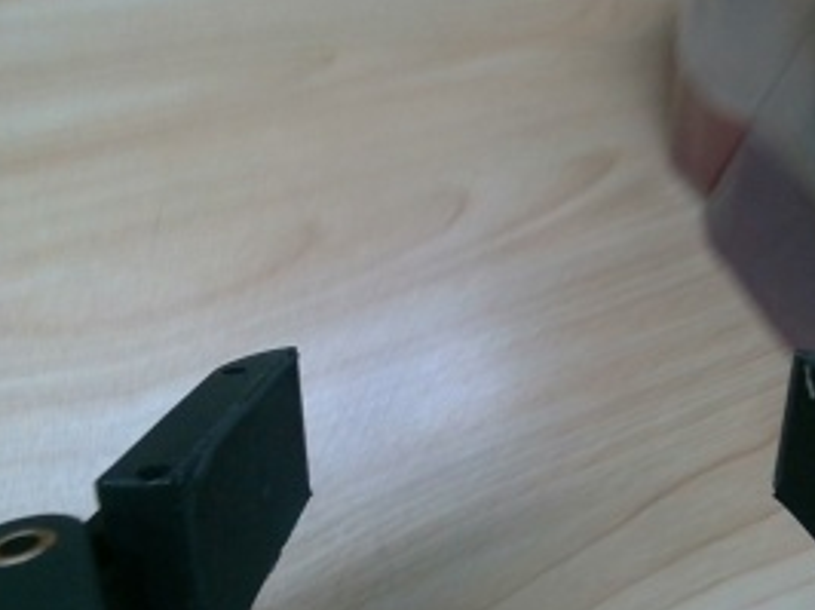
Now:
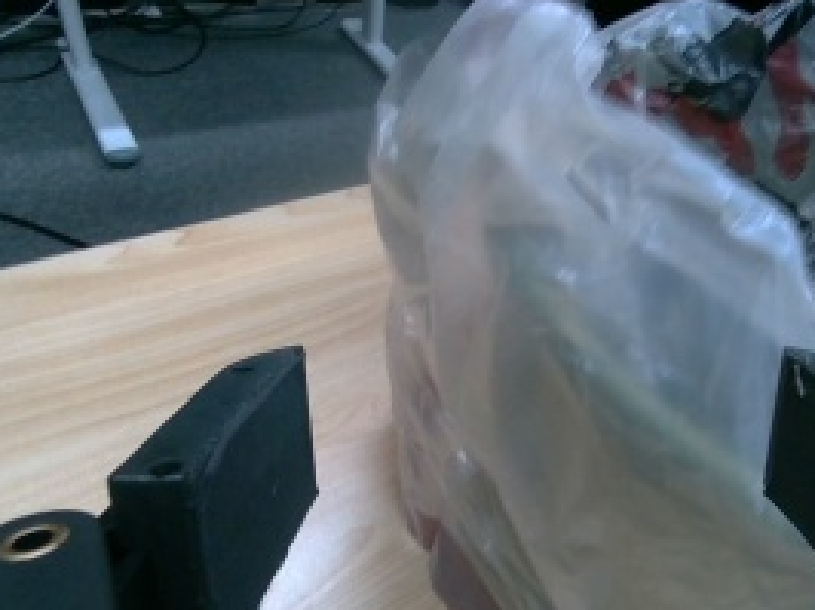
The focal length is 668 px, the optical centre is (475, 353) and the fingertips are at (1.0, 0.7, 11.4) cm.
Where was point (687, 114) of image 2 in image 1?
out of view
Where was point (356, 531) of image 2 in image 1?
[585, 160]
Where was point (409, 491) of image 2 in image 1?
[701, 77]
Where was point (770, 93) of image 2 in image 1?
out of view
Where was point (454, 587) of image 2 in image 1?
[752, 242]
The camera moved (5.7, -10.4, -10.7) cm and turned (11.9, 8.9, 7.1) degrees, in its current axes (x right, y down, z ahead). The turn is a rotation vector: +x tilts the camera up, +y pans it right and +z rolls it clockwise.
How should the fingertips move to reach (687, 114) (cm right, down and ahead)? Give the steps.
In image 1: out of view, so can't triangulate
Depth by eye: about 23.7 cm
Right of the camera = (x - centre x) * depth / focal length = (687 - 475) * 23.7 / 668 = 7.5 cm
Down from the camera = (y - centre y) * depth / focal length = (114 - 353) * 23.7 / 668 = -8.5 cm
Offset = (right, down, depth) - fingertips = (7.5, -8.5, 23.7) - (1.0, 0.7, 11.4) = (6.5, -9.2, 12.3) cm
Between the fingers? no
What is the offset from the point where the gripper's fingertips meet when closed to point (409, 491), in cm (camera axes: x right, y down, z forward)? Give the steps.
In image 1: (701, 77)
Lens distortion: small
Corrected for the turn = (701, 77) rotated by (-11.9, -8.9, -7.1) degrees = (556, 218)
Shift in y = 218 - 491 = -273 px
Pixels from centre = 218 - 353 = -135 px
Depth = (focal length * move down - pixels from centre * move ahead) / shift = (668 * (-10.4) - (-135) * (-10.7)) / (-273) = (-6947.2 - 1444.5) / (-273) = -8391.7 / (-273) = 30.7 cm
Right of the camera = (x - centre x) * depth / focal length = (409 - 475) * 30.7 / 668 = -3.0 cm
Down from the camera = (y - centre y) * depth / focal length = (491 - 353) * 30.7 / 668 = 6.3 cm
Offset = (right, down, depth) - fingertips = (-3.0, 6.3, 30.7) - (1.0, 0.7, 11.4) = (-4.0, 5.6, 19.3) cm
Between the fingers? no
